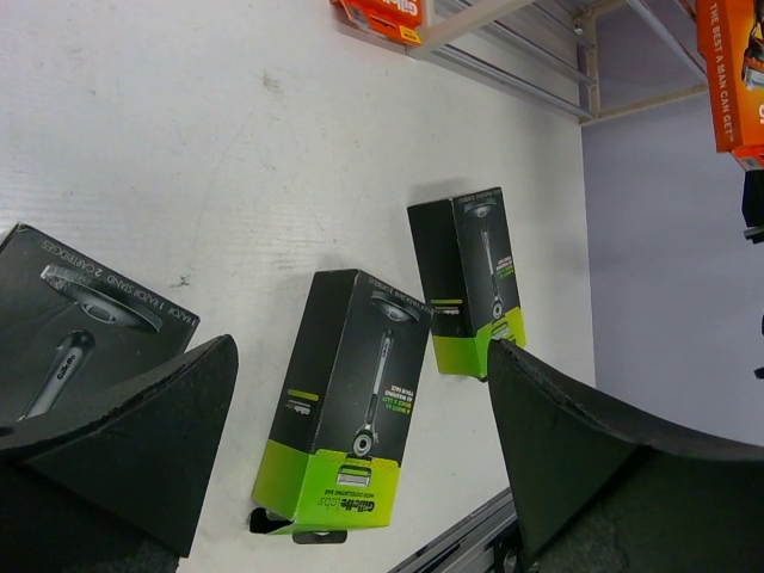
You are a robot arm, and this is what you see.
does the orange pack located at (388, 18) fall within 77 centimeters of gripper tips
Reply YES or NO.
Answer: YES
